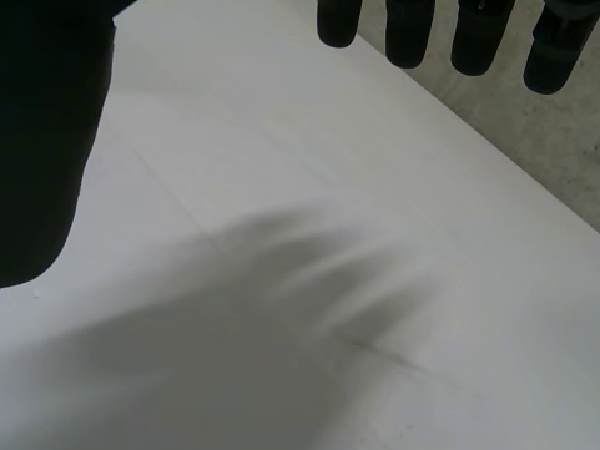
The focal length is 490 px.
The point at (465, 330) appears at a camera distance of 10.6 inches.
The camera is separated from the point at (553, 323) by 13.1 inches.
From the viewpoint of this photo, the point at (266, 355) is 7.3 inches away.
The depth of the point at (551, 444) is 9.1 inches.
